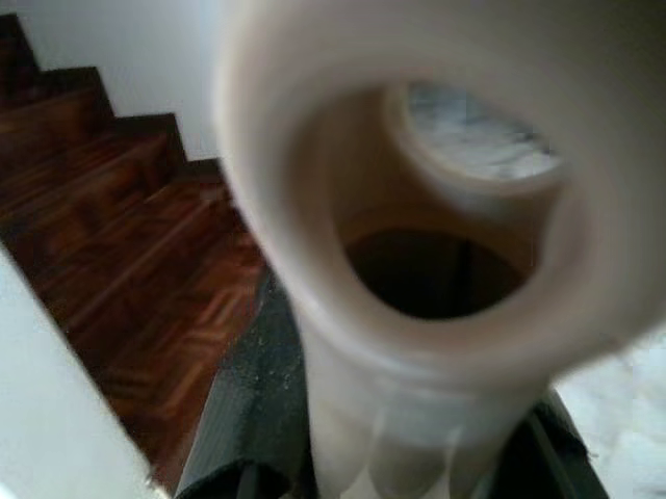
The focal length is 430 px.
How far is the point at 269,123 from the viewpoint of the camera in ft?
0.176

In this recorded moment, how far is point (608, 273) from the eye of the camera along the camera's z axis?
5.1 centimetres

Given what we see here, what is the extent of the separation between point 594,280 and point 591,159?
0.60 inches

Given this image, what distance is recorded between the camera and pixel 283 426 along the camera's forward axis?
0.178 feet

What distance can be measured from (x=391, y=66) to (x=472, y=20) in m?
0.011

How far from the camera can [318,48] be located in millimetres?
52

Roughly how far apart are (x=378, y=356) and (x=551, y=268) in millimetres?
25

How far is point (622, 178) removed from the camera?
0.169 feet

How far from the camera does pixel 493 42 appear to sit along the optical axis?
5.2 cm

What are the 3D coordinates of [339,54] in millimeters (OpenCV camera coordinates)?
(1, -24, 52)

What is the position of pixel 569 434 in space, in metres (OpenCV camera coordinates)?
(0.036, 0.028, 0.063)

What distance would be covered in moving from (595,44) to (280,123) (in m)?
0.041

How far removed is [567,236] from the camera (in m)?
0.054

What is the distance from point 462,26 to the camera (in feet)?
0.171

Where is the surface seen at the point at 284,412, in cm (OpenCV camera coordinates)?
(-0.7, 2.1, 5.5)

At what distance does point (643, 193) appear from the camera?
0.051 m
